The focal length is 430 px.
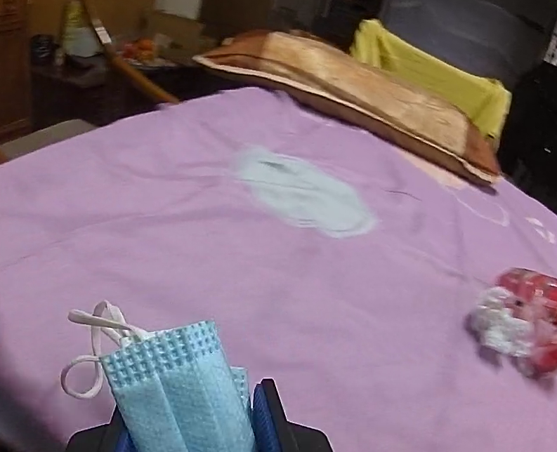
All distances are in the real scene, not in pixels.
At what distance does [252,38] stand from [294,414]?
0.705 metres

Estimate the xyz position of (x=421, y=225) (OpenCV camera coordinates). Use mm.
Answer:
(168, -4, 487)

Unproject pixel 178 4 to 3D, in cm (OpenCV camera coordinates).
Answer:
(-55.9, -141.8, 242.8)

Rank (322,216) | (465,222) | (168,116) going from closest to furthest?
(322,216)
(168,116)
(465,222)

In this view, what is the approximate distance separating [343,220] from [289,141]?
17.8cm

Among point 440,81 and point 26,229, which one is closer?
point 26,229

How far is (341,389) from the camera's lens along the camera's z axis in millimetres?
230

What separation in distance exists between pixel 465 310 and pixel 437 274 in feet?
0.159

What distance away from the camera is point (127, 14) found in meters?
2.238

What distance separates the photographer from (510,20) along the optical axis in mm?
4190

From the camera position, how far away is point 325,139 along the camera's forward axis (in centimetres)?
62.4

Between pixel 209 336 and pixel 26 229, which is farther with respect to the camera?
pixel 26 229

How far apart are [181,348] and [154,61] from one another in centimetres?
223.7

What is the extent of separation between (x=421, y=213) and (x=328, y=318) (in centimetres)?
28.7

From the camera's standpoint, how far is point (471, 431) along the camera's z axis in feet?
0.787

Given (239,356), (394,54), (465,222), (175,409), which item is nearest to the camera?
(175,409)

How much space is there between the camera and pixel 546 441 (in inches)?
10.22

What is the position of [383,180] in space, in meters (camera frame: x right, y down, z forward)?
(0.141, -0.062, 0.564)

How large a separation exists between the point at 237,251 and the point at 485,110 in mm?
1377

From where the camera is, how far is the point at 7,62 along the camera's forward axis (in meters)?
0.799

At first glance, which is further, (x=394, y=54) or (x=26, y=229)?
(x=394, y=54)

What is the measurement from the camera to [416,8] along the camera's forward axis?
462.5cm

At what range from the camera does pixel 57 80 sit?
1.541 metres
